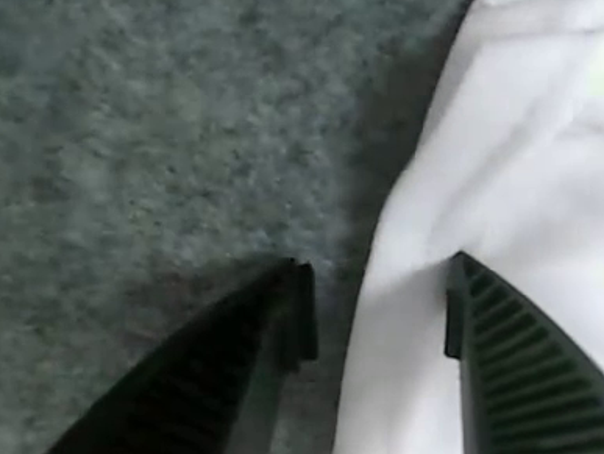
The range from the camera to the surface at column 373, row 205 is 4.7 inches.
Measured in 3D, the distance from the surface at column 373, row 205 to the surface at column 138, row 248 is 1.6 inches.
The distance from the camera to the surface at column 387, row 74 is 4.2 inches.
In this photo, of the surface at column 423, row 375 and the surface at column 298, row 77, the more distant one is the surface at column 423, row 375.
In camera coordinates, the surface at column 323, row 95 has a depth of 4.3 inches.
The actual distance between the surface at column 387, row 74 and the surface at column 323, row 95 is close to 0.4 inches.
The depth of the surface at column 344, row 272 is 5.0 inches.
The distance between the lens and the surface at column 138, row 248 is 5.0 inches.
